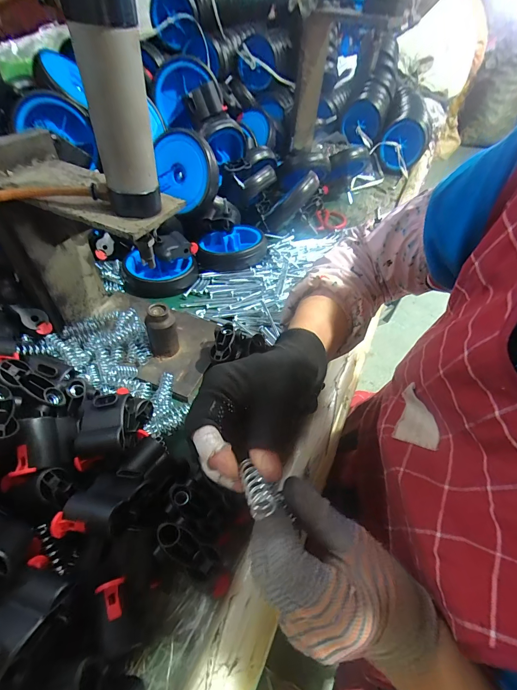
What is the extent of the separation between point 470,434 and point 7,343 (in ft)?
1.455

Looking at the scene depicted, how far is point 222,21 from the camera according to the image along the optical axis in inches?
42.06

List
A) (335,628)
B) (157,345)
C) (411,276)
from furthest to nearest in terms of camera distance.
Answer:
1. (157,345)
2. (411,276)
3. (335,628)

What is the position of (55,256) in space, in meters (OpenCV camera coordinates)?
(-0.264, -0.110, 0.416)

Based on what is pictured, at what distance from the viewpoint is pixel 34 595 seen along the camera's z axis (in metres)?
0.187

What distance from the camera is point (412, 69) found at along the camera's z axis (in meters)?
1.449

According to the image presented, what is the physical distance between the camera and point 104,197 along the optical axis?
0.307 m

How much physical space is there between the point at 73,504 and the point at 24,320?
0.918ft

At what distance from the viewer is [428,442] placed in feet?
0.810

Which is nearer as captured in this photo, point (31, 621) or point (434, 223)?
point (31, 621)

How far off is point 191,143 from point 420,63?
1.440 meters

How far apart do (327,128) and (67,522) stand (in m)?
1.247

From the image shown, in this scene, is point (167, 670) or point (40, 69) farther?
point (40, 69)

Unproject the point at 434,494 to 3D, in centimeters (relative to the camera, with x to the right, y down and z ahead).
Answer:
(12.4, 10.7, 21.0)

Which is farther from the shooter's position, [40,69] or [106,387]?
[40,69]

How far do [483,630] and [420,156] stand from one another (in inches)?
46.14

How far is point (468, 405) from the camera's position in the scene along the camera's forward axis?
0.680 feet

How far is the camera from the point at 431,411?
259 millimetres

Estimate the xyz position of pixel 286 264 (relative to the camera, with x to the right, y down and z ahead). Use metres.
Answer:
(0.052, -0.143, 0.611)

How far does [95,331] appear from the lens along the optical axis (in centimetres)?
45.3

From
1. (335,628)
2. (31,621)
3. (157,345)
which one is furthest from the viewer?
(157,345)

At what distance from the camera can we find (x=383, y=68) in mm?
1149

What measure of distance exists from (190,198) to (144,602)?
0.576 m
